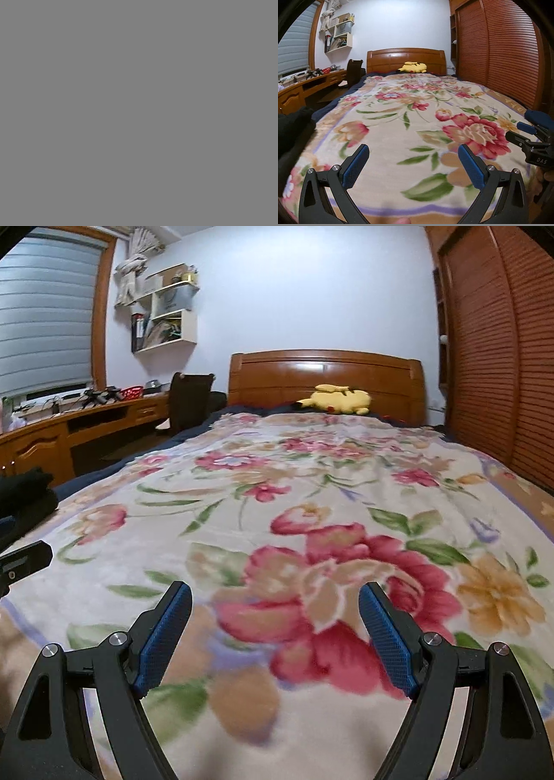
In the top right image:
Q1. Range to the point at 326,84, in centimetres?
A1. 103.8cm

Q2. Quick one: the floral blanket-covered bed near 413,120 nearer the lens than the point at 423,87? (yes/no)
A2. yes

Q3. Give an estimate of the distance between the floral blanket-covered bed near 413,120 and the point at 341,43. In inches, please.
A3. 79.0in

